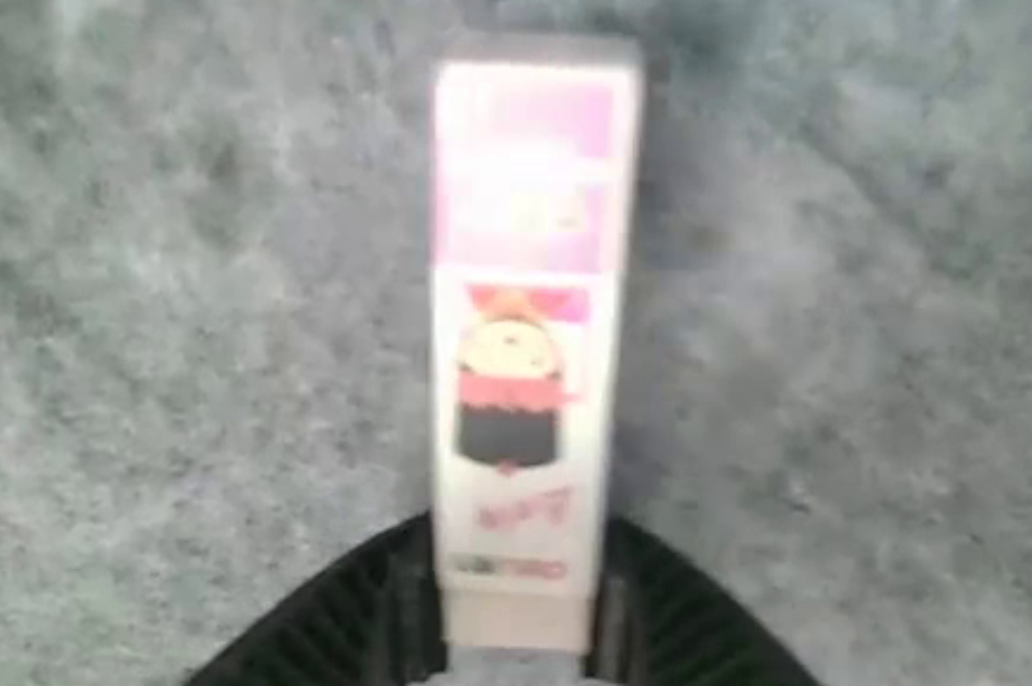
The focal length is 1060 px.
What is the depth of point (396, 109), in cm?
10.1
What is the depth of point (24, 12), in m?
0.098
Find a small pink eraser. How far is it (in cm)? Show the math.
Pixel: (534, 111)
Edge pixels: (434, 334), (617, 347)
Span in pixels = √((617 − 434)² + (347 − 334)²) = 183 px
Physical span ≈ 1.6 cm
Distance from the camera = focal length × physical span ÷ span in pixels = 1060 × 1.6 ÷ 183 = 9.3 cm
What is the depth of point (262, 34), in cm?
9.8
